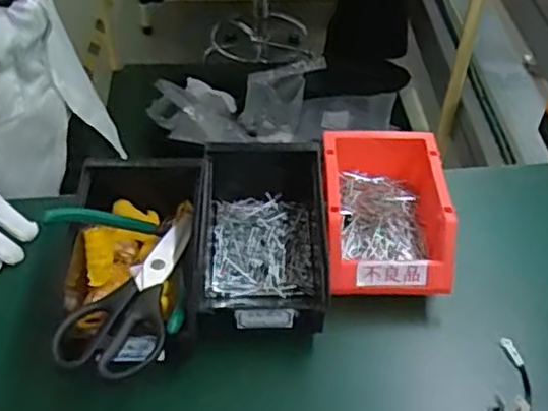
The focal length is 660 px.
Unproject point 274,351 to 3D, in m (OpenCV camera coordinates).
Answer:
(0.000, 0.118, 0.539)

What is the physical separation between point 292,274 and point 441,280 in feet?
0.427

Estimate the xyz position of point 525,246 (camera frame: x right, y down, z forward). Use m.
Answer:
(0.256, 0.042, 0.666)

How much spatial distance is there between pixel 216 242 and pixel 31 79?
0.406 meters

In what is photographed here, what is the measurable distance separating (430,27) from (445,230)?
1405 mm

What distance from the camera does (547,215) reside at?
2.230 feet

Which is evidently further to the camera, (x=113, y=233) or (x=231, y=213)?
(x=231, y=213)

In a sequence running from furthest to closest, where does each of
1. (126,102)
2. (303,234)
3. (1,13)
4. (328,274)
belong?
(126,102)
(1,13)
(303,234)
(328,274)

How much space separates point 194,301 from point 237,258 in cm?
10.3

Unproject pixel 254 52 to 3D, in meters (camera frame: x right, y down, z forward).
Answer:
(-0.067, -0.533, 2.317)

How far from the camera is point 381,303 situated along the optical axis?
1.888ft

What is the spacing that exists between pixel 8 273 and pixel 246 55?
1798 millimetres

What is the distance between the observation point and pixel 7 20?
2.553 feet

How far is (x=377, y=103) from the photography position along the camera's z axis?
170.3 centimetres

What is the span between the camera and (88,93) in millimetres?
995

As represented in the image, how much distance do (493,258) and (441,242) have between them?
0.133 m

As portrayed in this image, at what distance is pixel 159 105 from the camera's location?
1.620 m

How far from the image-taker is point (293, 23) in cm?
236.0

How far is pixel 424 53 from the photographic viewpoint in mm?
1894

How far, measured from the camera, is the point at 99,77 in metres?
2.345

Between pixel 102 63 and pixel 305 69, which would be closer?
pixel 305 69

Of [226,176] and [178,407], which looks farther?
[226,176]

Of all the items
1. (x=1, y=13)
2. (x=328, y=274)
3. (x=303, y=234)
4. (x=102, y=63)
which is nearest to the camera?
(x=328, y=274)
